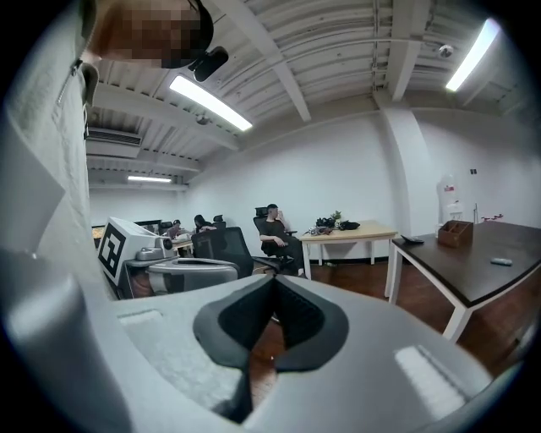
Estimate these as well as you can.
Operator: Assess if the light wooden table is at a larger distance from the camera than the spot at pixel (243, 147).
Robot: No
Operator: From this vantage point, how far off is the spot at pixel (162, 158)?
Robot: Approximately 2.51 meters
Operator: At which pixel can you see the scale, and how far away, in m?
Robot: I can't see the scale here.
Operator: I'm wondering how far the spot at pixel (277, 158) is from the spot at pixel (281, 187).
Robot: Approximately 0.57 meters
